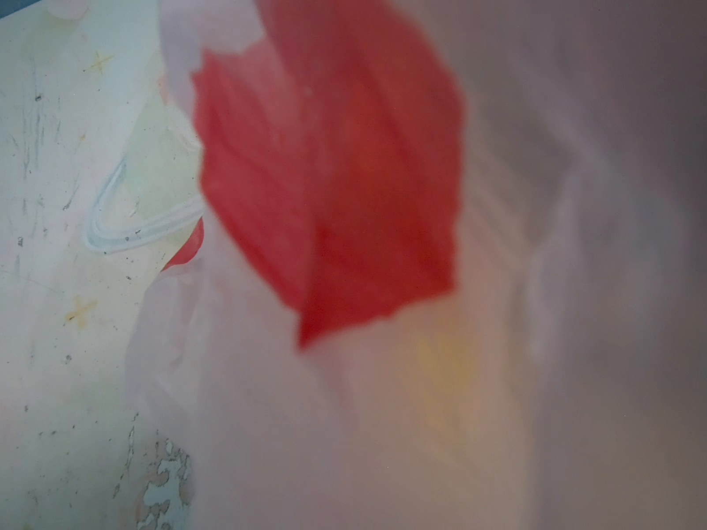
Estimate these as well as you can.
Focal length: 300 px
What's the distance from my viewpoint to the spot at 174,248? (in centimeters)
21.0
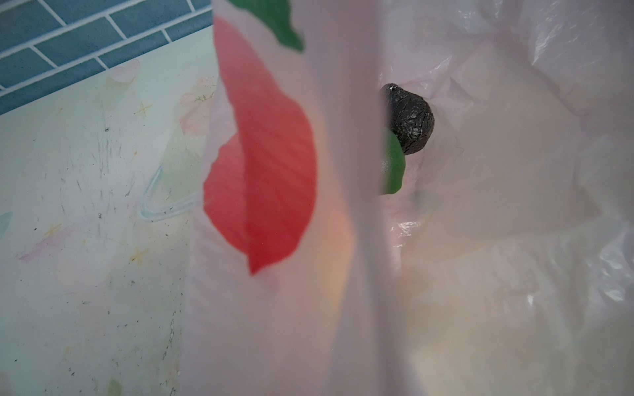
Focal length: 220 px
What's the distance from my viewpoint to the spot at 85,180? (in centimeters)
30.6
